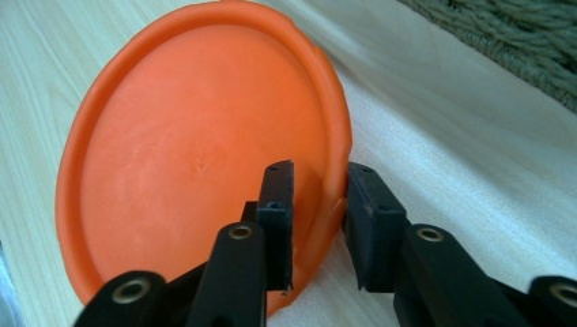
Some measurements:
Tell me the distance from the camera to the spot at pixel (234,45). By my estimate, the spot at pixel (234,45) is 0.141 m from the camera.
Compute the depth of the spot at pixel (278,42) in camera coordinates. The range from the camera to the spot at pixel (278,42) is 0.127 m.
Which is the far one, the spot at pixel (490,23) or the spot at pixel (398,22)? From the camera's viewpoint, the farther of the spot at pixel (490,23) and the spot at pixel (398,22) is the spot at pixel (398,22).
Guess how far the spot at pixel (491,51) is from the lens. The spot at pixel (491,51) sits 0.120 m from the camera.
Work out how far the spot at pixel (483,94) is from the camera's viewpoint. The distance between the lens and the spot at pixel (483,94) is 0.121 m.
